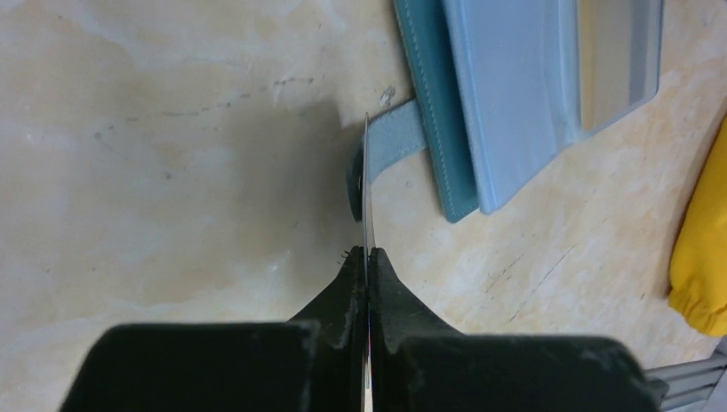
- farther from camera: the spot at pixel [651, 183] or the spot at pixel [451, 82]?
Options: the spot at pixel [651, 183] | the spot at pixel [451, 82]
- the spot at pixel [651, 183]
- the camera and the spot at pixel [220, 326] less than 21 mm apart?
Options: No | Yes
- No
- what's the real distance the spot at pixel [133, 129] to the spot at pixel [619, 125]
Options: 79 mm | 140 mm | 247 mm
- 247 mm
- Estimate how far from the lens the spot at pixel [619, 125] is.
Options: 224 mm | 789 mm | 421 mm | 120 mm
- 224 mm
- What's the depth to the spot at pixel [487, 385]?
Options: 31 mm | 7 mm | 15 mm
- 31 mm
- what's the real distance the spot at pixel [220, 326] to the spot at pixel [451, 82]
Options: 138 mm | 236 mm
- 138 mm
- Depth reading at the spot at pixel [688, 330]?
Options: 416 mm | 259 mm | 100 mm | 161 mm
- 416 mm
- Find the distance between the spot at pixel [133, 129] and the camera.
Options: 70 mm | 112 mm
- 112 mm
